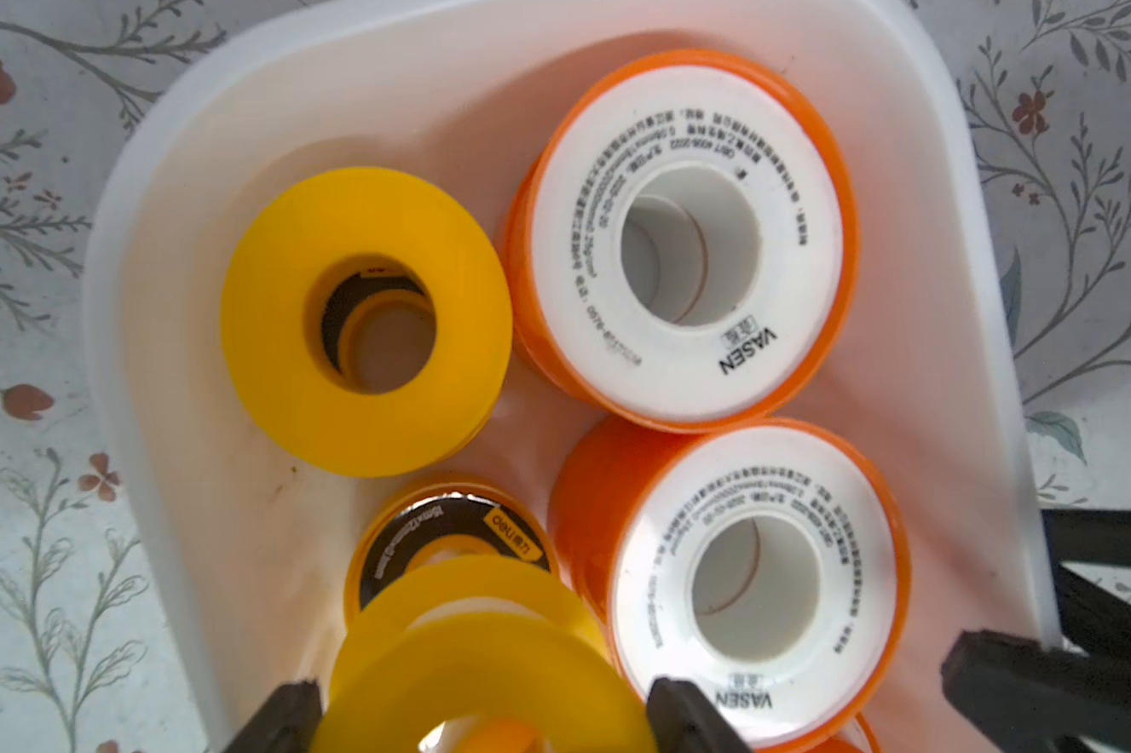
How wide is the plain yellow spool seen at (354,221), so I know how far to open the claw in m?
=> 0.055
